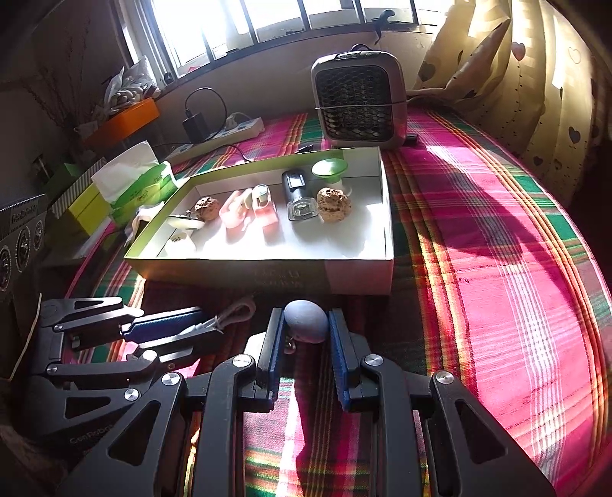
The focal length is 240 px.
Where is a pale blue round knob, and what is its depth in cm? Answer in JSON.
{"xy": [305, 318], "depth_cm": 10.9}
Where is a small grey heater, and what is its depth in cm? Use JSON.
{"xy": [360, 90], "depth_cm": 21.6}
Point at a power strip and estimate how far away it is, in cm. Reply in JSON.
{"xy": [247, 130], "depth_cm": 42.3}
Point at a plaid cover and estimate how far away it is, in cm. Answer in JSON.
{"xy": [500, 297], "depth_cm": 11.5}
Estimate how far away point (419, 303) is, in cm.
13.3
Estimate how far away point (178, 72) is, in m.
0.48
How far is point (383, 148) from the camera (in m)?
0.26
